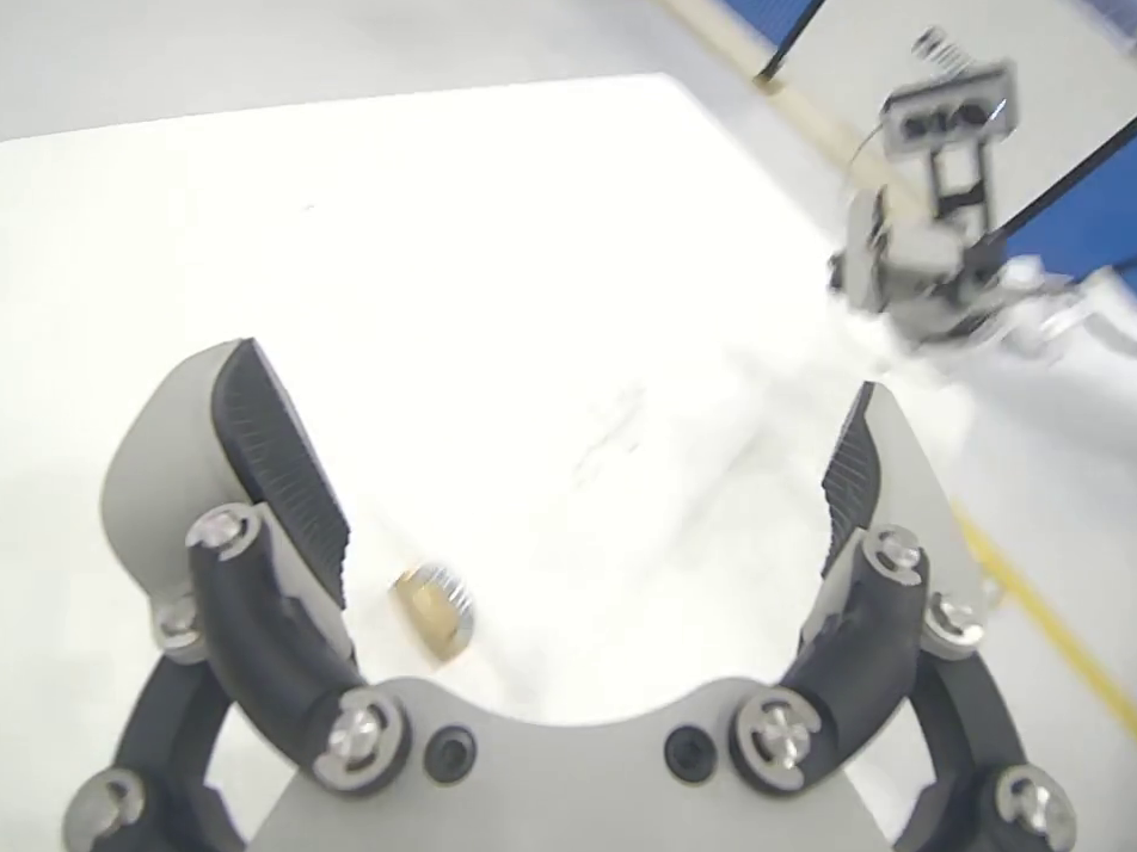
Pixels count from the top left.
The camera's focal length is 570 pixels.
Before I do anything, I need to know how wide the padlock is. About 3.2 centimeters.
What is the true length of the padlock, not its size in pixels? I'd guess 4.6 centimeters.
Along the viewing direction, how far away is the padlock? It's about 26.8 centimeters away.
